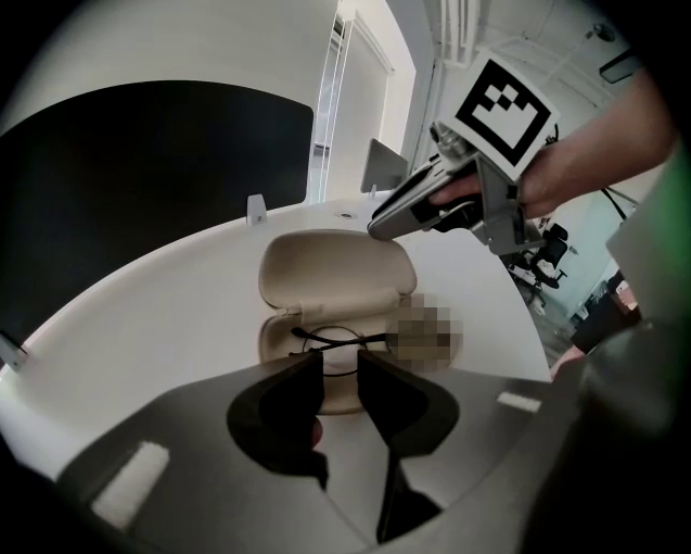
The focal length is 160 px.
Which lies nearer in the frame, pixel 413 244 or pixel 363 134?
pixel 413 244

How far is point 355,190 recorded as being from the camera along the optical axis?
3.547ft

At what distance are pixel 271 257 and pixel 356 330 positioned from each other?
0.10 m

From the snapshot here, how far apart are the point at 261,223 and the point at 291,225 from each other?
0.205 ft

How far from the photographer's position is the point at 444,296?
21.9cm

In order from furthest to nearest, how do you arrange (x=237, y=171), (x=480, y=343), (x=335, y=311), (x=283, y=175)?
(x=283, y=175) → (x=237, y=171) → (x=480, y=343) → (x=335, y=311)

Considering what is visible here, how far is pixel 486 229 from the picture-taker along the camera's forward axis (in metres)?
0.10

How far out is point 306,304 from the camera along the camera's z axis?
128 mm

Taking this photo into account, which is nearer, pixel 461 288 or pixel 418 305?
pixel 418 305

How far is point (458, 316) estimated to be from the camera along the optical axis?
0.622 ft

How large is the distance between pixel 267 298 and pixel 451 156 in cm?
17.3

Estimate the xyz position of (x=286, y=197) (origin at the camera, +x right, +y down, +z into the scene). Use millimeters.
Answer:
(-138, -189, 351)

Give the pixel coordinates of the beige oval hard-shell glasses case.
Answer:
[334, 266]

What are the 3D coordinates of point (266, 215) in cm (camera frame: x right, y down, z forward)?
(-16.9, -13.1, 31.5)

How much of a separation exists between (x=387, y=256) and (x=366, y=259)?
0.088 ft

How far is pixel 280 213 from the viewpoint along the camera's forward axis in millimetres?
369

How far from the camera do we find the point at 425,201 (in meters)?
0.12

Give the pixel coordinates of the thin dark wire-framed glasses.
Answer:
(334,344)

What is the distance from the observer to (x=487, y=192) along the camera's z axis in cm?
8.2
